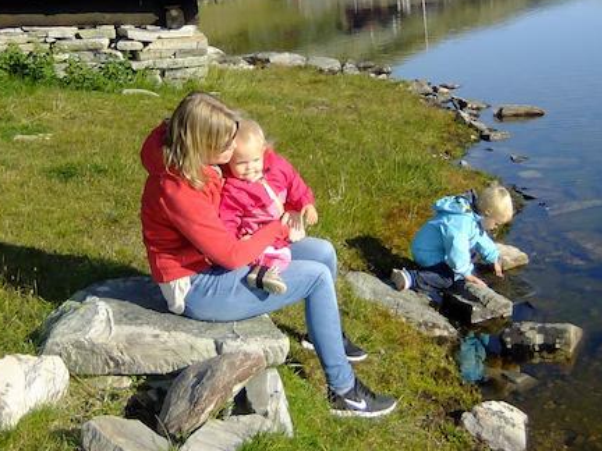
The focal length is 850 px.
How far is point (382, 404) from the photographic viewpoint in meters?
7.73

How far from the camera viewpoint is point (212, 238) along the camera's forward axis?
6882 millimetres

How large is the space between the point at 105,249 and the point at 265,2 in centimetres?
4895

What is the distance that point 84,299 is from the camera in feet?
25.3

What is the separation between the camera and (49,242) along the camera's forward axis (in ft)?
32.0

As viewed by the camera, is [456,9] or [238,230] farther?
[456,9]

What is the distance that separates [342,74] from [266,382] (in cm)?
2133

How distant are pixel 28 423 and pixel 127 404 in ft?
2.69

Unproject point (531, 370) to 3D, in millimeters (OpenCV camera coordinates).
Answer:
(2543, 1583, 9361)

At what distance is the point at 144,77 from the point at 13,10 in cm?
364

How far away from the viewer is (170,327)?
710cm

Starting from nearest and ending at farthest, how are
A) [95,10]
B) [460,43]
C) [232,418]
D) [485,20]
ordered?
[232,418]
[95,10]
[460,43]
[485,20]

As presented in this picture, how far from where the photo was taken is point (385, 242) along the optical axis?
1269 centimetres

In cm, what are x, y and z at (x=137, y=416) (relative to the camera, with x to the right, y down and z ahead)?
(-125, 146, 696)

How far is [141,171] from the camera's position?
1293 centimetres

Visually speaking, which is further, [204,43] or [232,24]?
[232,24]

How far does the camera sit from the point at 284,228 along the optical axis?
7.48 metres

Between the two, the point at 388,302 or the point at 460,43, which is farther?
the point at 460,43

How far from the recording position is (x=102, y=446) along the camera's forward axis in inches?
235

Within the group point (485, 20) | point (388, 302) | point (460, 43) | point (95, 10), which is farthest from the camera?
point (485, 20)

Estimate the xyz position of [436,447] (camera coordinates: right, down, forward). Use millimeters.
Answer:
(1203, 1916, 7603)

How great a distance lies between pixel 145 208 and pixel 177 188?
0.52 metres

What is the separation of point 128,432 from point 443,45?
31.3 metres
